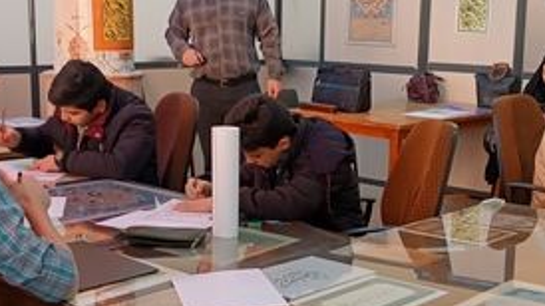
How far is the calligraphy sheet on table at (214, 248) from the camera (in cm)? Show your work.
Endpoints: (157, 268), (285, 235)
True size ≈ 27.2 cm
Size in pixels = √((285 − 157)² + (268 − 235)²) = 132 px
Focal length ≈ 840 px
Distance from the camera = focal length × true size ÷ size in pixels = 840 × 27.2 ÷ 132 = 173.1 cm
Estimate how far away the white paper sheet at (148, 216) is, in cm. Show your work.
Endpoints: (97, 224), (212, 223)
True size ≈ 27.0 cm
Size in pixels = √((212 − 97)² + (224 − 223)²) = 115 px
Distance from the camera = focal length × true size ÷ size in pixels = 840 × 27.0 ÷ 115 = 197.2 cm
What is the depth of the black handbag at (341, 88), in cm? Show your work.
Endpoints: (312, 88), (371, 88)
True size ≈ 33.9 cm
Size in pixels = 371 − 312 = 59 px
Distance from the camera = focal length × true size ÷ size in pixels = 840 × 33.9 ÷ 59 = 482.6 cm
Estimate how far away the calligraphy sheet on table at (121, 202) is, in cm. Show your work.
Endpoints: (64, 204), (176, 194)
True size ≈ 30.5 cm
Size in pixels = √((176 − 64)² + (204 − 194)²) = 112 px
Distance from the camera = focal length × true size ÷ size in pixels = 840 × 30.5 ÷ 112 = 228.8 cm
